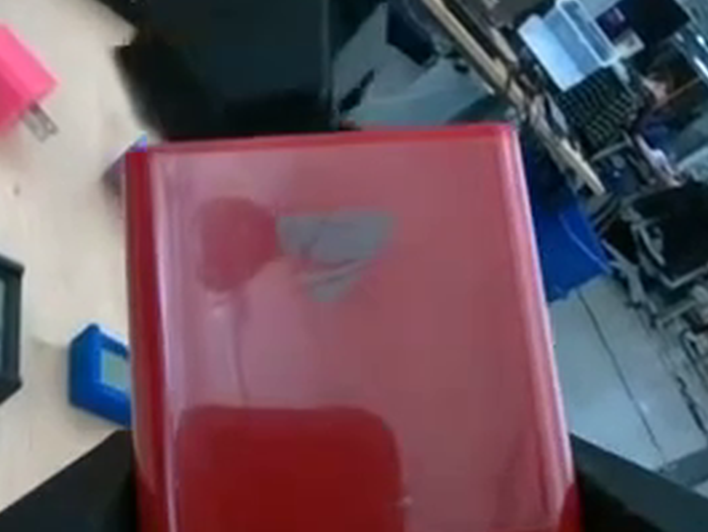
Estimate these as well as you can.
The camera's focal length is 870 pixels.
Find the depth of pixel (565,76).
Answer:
283.8 centimetres
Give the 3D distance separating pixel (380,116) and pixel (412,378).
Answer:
341.3 centimetres
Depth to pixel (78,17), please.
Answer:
53.5 centimetres
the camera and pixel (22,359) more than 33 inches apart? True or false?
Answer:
false
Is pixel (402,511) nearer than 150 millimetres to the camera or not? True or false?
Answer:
true
